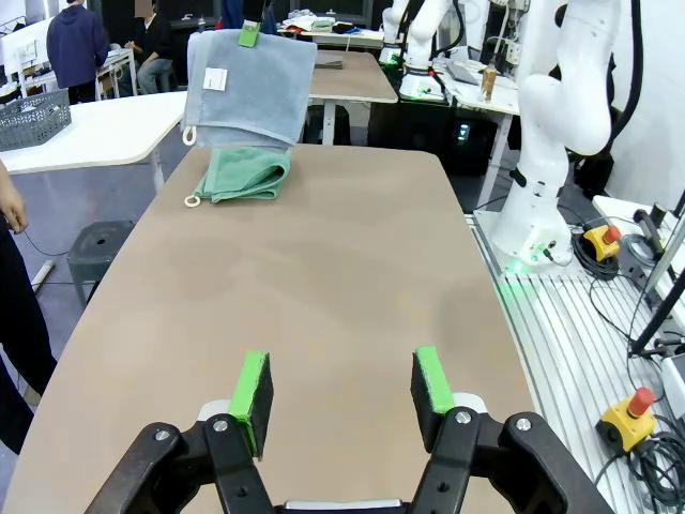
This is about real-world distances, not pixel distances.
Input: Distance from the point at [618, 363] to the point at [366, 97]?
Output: ~1.435 meters
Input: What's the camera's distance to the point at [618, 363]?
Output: ~0.616 meters
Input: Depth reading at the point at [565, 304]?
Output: ~0.734 meters
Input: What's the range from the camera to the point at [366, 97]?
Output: ~1.614 meters
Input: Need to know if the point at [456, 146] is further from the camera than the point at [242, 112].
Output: yes
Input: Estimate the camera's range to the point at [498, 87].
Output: ~2.015 meters
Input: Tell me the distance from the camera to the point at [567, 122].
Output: ~0.600 meters
